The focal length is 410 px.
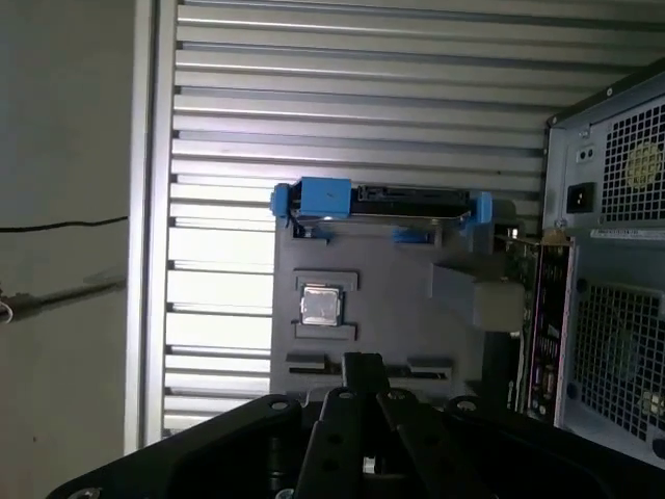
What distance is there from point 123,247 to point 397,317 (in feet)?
3.415

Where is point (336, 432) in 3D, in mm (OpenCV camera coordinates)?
(1, 39, 90)

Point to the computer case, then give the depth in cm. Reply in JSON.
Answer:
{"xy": [613, 261], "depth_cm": 27.5}

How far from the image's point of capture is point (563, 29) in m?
0.368

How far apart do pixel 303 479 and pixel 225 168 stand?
1.098 ft

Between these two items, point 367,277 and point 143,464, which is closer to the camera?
point 143,464

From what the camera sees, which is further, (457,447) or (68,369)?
(68,369)

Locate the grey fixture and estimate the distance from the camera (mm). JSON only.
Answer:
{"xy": [395, 313], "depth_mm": 371}

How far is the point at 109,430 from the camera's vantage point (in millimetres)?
1207

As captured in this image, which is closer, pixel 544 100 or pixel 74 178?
pixel 544 100

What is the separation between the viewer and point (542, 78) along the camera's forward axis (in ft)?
1.214

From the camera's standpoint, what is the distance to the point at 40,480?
1.225m

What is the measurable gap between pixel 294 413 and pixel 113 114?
50.85 inches

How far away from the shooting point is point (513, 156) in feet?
1.226

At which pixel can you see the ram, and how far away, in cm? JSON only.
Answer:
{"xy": [549, 324], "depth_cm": 34.7}

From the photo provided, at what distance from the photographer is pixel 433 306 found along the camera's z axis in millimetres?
371

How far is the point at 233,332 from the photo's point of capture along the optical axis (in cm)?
37.9

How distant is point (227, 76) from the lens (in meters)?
0.368

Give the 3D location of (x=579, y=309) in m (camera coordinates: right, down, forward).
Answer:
(0.186, 0.042, 0.309)

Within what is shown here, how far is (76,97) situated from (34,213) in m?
0.353
